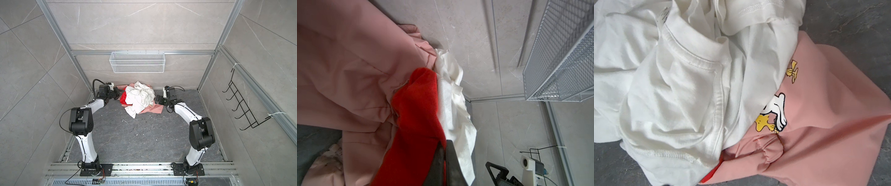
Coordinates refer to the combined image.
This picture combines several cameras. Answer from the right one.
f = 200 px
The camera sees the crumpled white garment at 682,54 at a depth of 20.8 cm.
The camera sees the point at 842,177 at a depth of 19.8 cm.
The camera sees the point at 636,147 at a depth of 24.3 cm.
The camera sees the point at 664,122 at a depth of 23.1 cm.
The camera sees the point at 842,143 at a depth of 19.8 cm.
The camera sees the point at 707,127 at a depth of 23.6 cm.
